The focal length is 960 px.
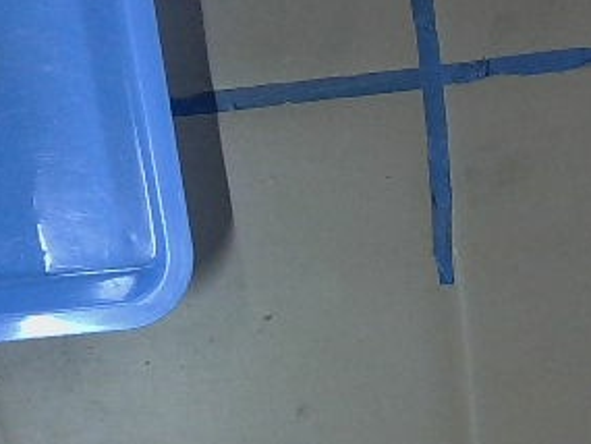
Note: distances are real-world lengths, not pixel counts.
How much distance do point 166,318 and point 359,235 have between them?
0.355 feet

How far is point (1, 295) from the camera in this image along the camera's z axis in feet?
1.642

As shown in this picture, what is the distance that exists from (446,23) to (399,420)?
20.0 centimetres

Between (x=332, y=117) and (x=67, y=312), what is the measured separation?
15.8cm

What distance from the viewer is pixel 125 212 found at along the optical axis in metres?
0.491

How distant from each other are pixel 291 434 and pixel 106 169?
16.4cm

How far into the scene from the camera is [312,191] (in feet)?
1.566

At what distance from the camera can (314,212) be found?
47.9cm

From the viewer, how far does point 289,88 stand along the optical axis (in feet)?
1.542

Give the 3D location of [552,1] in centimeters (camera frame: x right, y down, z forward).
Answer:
(11.9, -10.3, 44.7)

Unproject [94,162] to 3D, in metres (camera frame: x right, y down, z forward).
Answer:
(-0.098, -0.028, 0.489)

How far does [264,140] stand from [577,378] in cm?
19.8

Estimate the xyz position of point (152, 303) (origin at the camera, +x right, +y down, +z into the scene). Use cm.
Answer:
(-6.7, 3.9, 46.5)

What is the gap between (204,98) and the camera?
1.561 feet

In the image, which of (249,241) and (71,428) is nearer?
(249,241)

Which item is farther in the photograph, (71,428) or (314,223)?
(71,428)

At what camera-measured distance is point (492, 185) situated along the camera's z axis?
0.466 metres

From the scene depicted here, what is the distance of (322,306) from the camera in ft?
1.598

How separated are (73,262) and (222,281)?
7.6 centimetres

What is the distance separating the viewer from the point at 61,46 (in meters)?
0.480

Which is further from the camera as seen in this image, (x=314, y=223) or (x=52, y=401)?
(x=52, y=401)
